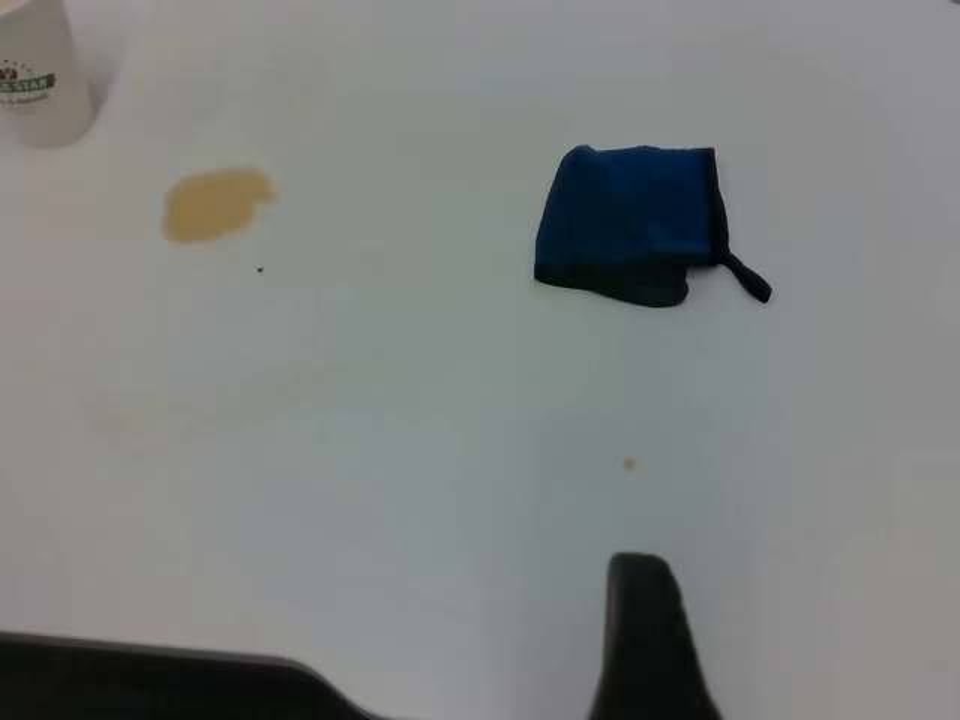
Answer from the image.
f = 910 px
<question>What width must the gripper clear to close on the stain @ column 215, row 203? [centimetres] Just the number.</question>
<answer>7.2</answer>
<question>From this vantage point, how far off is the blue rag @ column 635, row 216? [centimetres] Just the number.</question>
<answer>60.3</answer>
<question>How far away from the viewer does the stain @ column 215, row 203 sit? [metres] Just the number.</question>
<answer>0.623</answer>
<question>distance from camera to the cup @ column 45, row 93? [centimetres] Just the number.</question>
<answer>61.2</answer>
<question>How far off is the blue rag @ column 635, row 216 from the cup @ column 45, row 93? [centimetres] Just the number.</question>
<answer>40.0</answer>
